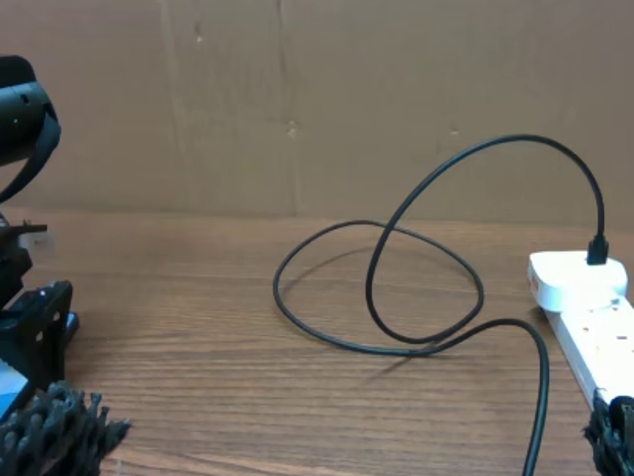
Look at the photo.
Between the cardboard wall at pixel (487, 47) and the socket strip at pixel (612, 338), the one lying at greater depth is the cardboard wall.
Seen from the camera, pixel (276, 415) lies at a depth of 0.349 m.
Between pixel (138, 472) and pixel (253, 118), the more distant from the lens is pixel (253, 118).
The estimated depth of pixel (426, 206) from the camera is 0.614 m.
In camera coordinates, pixel (218, 54) has a depth of 0.597 m.
